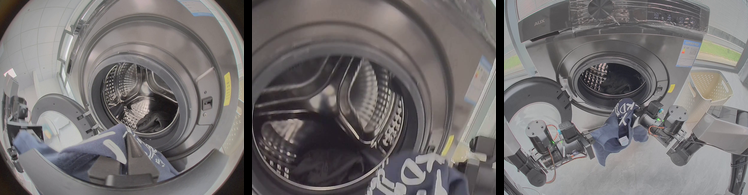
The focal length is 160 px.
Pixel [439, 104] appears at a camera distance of twenty-nine centimetres.
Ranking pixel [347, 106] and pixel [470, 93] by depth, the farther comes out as pixel [347, 106].
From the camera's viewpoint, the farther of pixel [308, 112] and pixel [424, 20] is pixel [308, 112].
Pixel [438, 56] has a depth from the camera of twenty-five centimetres.
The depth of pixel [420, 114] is twenty-seven centimetres.
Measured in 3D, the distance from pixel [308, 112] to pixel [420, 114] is thirty-five centimetres.
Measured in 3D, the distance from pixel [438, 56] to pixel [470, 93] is thirteen centimetres.
